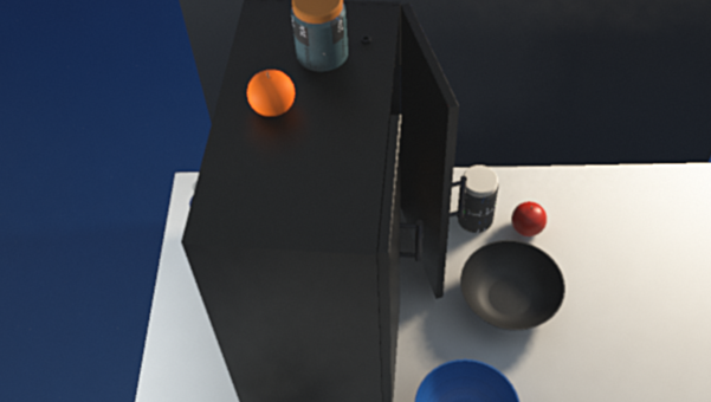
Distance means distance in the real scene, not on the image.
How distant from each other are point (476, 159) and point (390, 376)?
1082 mm

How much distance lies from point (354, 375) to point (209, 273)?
1.038 ft

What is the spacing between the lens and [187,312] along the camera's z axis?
5.068 ft

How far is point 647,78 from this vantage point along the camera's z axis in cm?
200.1

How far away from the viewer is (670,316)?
59.08 inches

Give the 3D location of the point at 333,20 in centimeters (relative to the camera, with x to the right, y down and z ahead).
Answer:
(-2.9, -23.5, 110.9)

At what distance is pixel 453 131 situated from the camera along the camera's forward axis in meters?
1.170

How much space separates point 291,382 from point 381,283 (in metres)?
0.333

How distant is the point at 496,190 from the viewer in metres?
1.539

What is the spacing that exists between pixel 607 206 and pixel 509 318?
324mm

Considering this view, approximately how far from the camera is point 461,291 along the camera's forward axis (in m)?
1.490

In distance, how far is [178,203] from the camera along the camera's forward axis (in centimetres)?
169.0

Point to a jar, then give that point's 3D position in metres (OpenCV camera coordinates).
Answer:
(479, 199), at (0.223, -0.003, 1.530)

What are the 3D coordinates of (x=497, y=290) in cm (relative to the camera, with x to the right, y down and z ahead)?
(25.6, 16.1, 154.1)

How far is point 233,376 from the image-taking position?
130.9 cm
